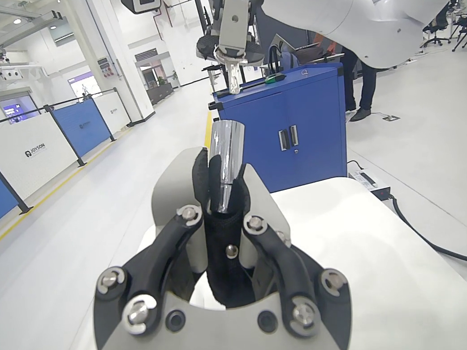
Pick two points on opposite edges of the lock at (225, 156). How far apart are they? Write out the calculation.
Real span ~ 5.2 cm
Edges: (222, 211), (228, 119)
Span in the image = sqrt((228 - 222)**2 + (211 - 119)**2) = 92 px
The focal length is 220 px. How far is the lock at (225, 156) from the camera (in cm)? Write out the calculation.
Depth = focal length * real span / span in the image = 220 * 5.2 / 92 = 12.4 cm
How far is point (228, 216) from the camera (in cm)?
10.8
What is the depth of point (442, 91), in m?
2.442
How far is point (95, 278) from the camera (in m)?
1.338
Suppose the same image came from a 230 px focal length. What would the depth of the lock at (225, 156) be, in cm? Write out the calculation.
Depth = focal length * real span / span in the image = 230 * 5.2 / 92 = 13.0 cm
